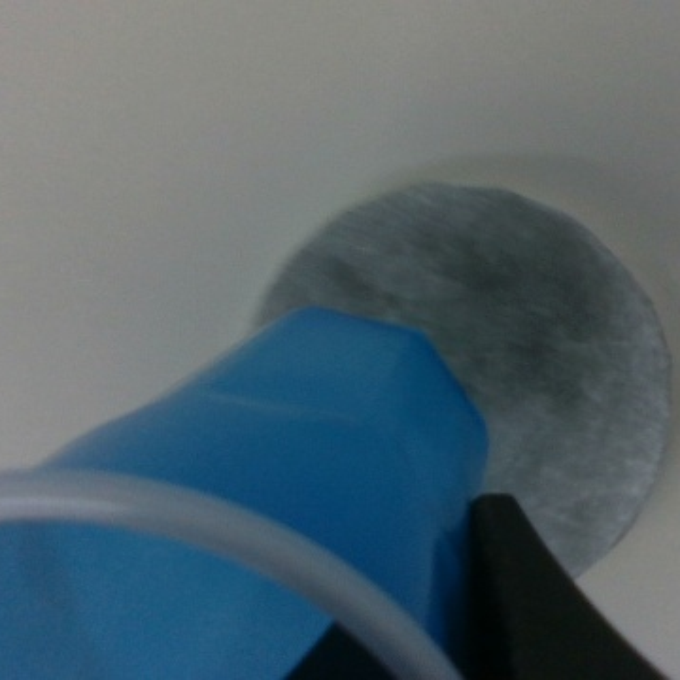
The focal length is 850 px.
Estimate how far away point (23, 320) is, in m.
0.20
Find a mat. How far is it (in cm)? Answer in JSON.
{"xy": [543, 359], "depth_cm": 17.7}
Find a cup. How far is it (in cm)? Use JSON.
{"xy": [278, 492], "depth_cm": 12.7}
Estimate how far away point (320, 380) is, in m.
0.16
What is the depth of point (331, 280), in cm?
18.7
